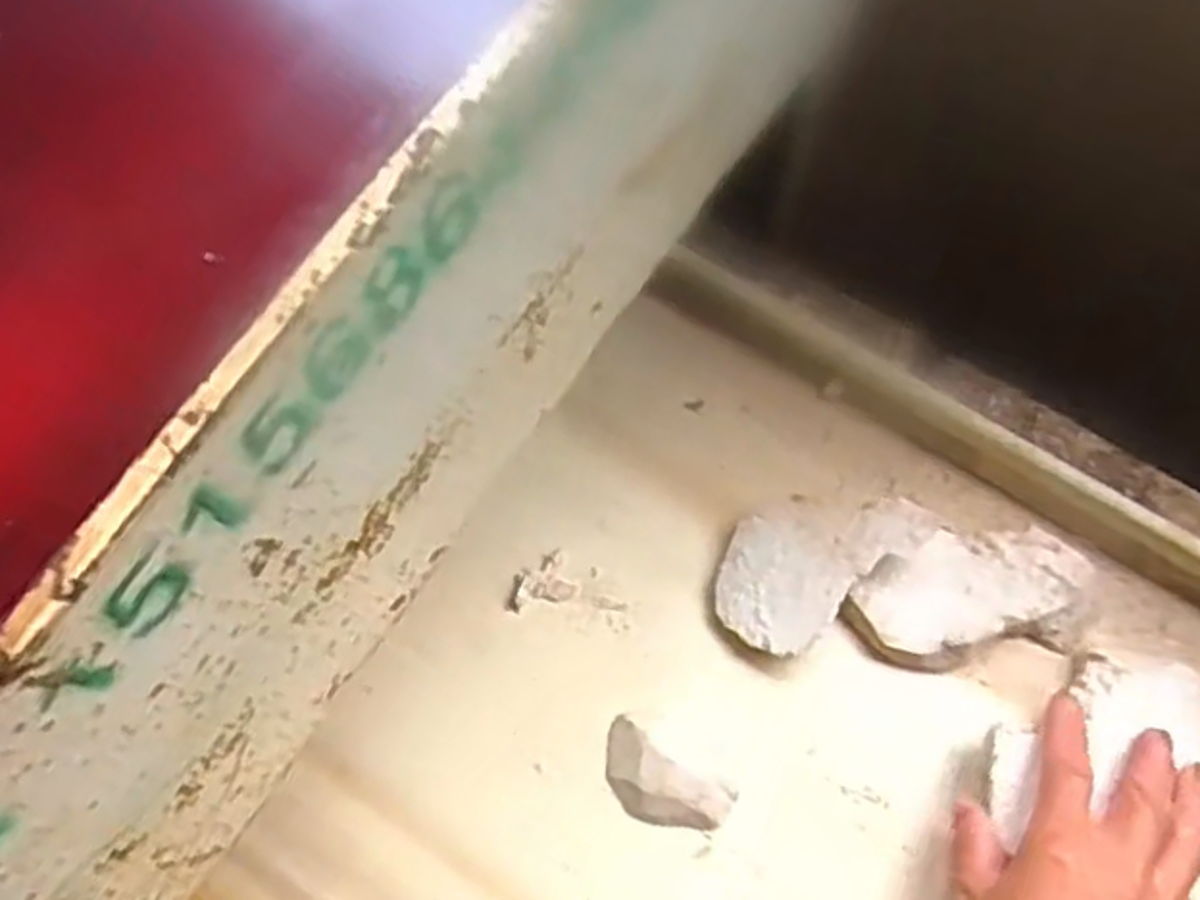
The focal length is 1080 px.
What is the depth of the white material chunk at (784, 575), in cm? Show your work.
Endpoints: (810, 524), (746, 646)
Real size ~ 6.5 cm
Apparent size = sqrt((810 - 746)**2 + (646 - 524)**2) = 138 px
Distance from the camera = focal length * real size / apparent size = 1080 * 6.5 / 138 = 50.9 cm
